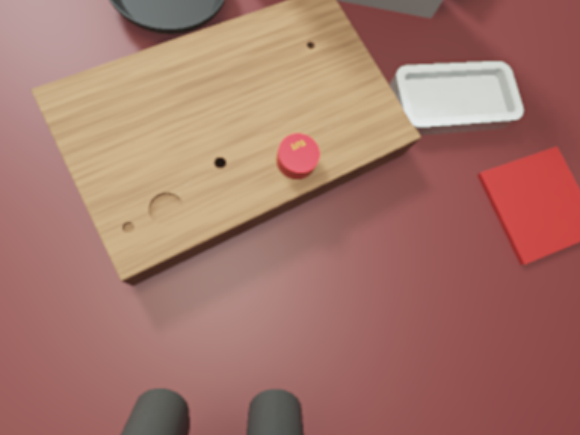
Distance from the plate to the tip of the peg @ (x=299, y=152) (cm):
1.1
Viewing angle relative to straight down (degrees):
18
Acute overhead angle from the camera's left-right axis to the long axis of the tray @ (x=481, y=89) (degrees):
9
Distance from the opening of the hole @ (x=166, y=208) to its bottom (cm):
0.3
